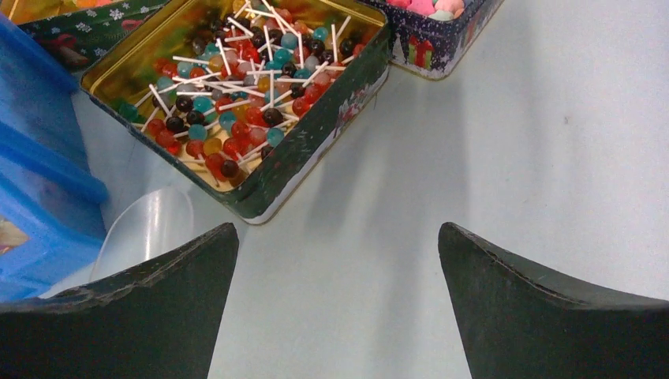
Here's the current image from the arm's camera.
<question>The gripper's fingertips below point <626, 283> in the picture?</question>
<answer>Nope.</answer>
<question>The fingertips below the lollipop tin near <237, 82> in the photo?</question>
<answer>Yep.</answer>
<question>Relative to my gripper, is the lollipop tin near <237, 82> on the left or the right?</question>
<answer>Left for the lollipop tin near <237, 82>.</answer>
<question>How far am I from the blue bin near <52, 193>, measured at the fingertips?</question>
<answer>Looks like 18.6 cm.</answer>
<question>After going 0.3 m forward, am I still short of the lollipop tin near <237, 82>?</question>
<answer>Nope</answer>
